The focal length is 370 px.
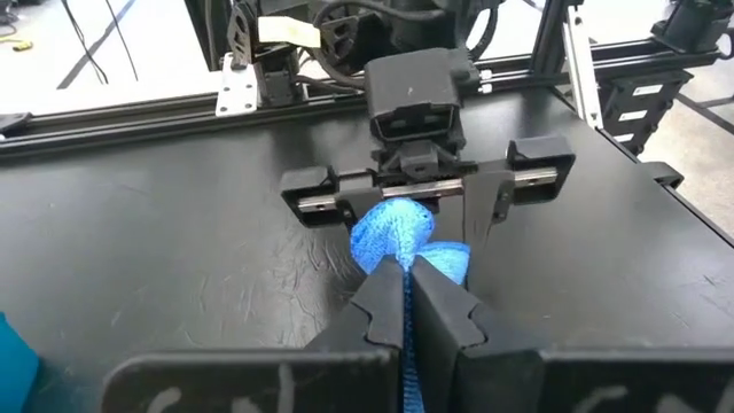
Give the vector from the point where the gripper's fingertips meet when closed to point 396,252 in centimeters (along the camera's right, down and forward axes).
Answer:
(-0.2, -0.6, 0.0)

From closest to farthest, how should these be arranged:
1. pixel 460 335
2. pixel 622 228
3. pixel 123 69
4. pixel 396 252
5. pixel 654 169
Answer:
pixel 460 335
pixel 396 252
pixel 622 228
pixel 654 169
pixel 123 69

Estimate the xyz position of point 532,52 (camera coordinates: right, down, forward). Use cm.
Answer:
(22.3, -21.6, 50.5)

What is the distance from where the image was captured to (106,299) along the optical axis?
300 mm

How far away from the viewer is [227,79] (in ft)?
1.677

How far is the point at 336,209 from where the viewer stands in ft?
0.800

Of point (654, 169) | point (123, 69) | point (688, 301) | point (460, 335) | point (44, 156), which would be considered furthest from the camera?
point (123, 69)

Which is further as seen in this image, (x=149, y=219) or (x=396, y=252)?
(x=149, y=219)

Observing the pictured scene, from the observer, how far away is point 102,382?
25.3cm

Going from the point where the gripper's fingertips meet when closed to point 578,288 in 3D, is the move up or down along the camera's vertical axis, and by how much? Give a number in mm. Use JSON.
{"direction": "down", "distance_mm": 42}

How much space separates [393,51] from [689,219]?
308 mm

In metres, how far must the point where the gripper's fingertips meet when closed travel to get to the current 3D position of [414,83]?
0.121

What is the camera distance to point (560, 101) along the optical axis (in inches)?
19.26

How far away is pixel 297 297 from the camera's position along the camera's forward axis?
0.295m

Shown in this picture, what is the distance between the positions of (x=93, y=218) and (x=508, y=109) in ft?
1.599

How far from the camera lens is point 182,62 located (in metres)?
2.560

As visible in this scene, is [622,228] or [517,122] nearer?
[622,228]

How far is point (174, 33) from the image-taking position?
9.694ft

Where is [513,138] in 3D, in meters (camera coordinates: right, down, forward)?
(0.168, -0.085, 0.435)

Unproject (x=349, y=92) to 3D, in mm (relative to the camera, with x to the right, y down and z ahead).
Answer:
(-27, -155, 489)

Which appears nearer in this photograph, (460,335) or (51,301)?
(460,335)

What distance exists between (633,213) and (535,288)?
0.139 meters

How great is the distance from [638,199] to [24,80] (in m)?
3.597

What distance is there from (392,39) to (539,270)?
213 millimetres

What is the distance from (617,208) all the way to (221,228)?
37.5 cm

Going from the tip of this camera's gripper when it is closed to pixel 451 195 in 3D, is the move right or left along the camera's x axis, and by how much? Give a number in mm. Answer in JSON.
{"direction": "right", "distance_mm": 42}

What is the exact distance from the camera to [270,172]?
15.96 inches
